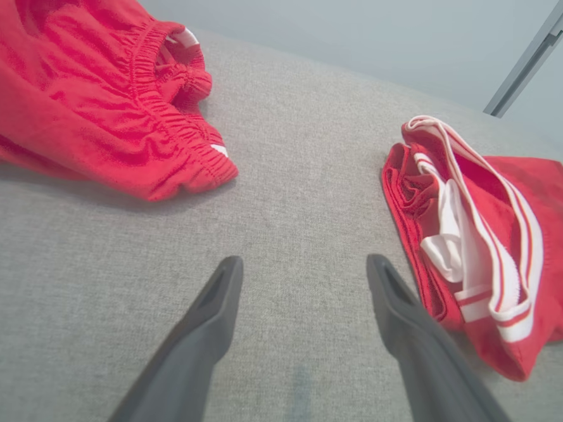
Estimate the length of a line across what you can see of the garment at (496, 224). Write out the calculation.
Actual size ≈ 16.4 cm
Endpoints: (434, 117), (562, 338)
Size in pixels = √((562 - 434)² + (338 - 117)²) = 255 px
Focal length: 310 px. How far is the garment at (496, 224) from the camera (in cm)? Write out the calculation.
Distance = focal length · actual size / size in pixels = 310 · 16.4 / 255 = 19.9 cm
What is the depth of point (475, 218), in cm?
18.5
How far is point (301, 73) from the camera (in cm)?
35.8
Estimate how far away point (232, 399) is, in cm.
13.9
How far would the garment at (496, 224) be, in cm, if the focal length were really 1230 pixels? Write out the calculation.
Distance = focal length · actual size / size in pixels = 1230 · 16.4 / 255 = 79.1 cm
